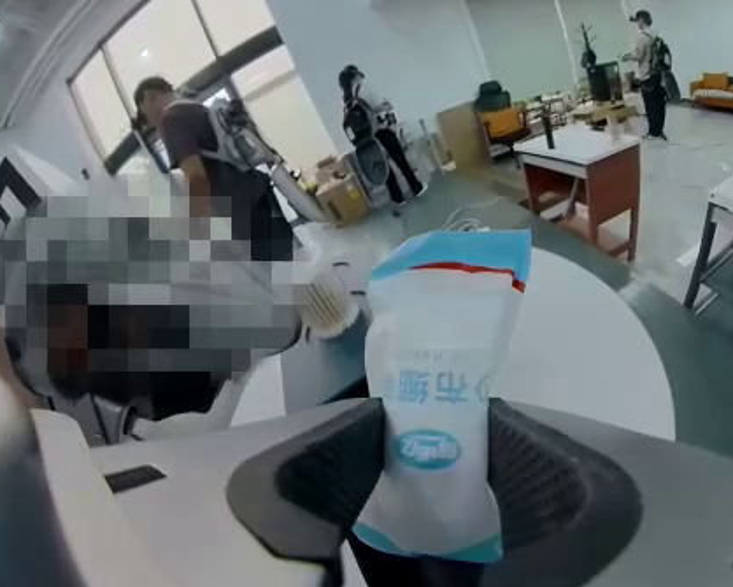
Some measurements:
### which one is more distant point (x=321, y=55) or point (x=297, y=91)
Point (x=297, y=91)

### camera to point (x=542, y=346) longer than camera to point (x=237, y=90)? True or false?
False

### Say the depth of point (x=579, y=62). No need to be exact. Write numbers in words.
Two hundred sixty-eight centimetres

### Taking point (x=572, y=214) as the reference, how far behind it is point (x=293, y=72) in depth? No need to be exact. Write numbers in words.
One hundred seventy-nine centimetres

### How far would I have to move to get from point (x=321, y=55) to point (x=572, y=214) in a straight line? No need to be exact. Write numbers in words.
Three hundred seventy-four centimetres

